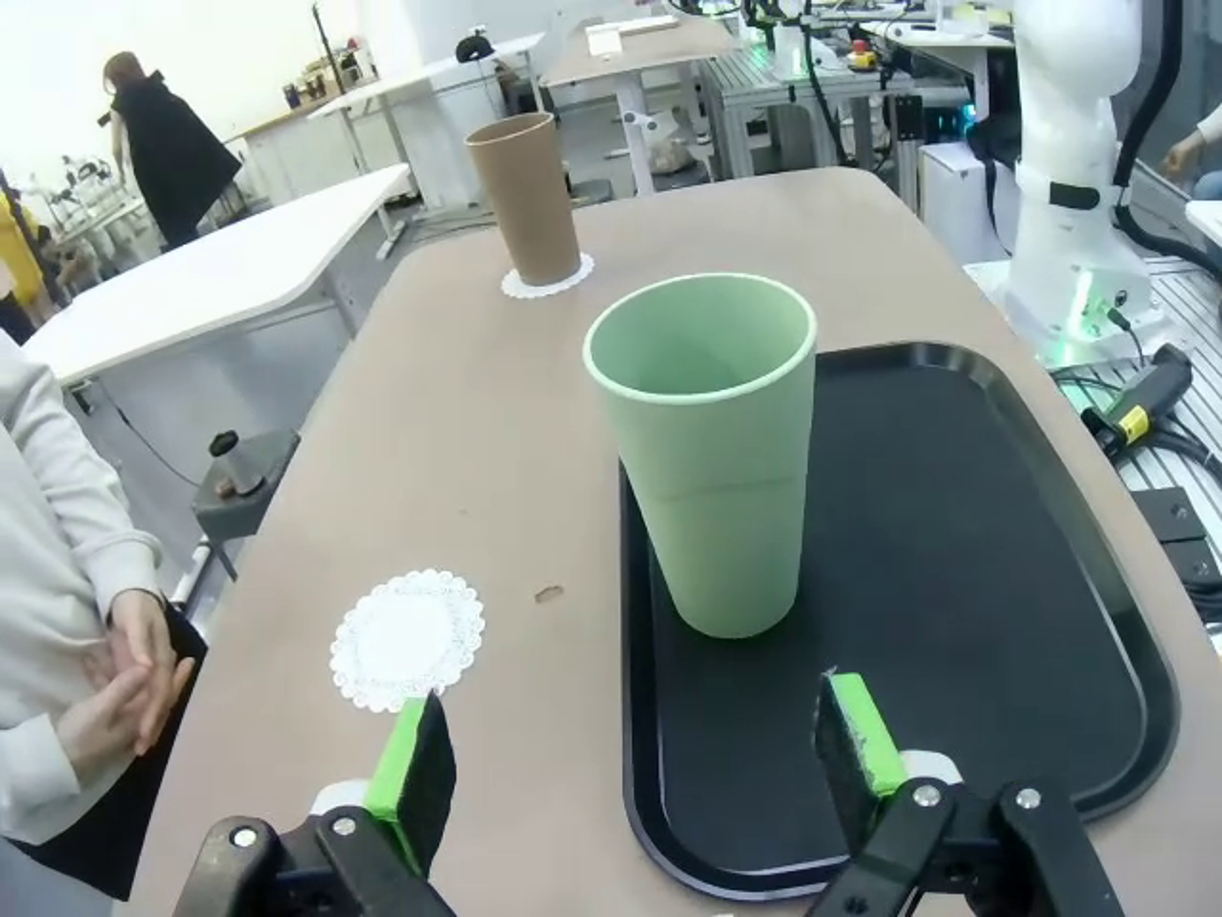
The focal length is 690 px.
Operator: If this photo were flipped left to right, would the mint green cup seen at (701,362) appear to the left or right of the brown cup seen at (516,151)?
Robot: Left.
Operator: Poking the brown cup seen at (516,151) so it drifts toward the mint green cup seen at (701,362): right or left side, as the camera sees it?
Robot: Left.
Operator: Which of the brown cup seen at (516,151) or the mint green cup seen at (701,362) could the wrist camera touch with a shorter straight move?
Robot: The mint green cup.
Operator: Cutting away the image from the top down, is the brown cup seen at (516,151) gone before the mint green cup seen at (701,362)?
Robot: Yes.
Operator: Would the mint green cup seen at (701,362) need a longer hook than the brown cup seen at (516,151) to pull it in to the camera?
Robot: No.
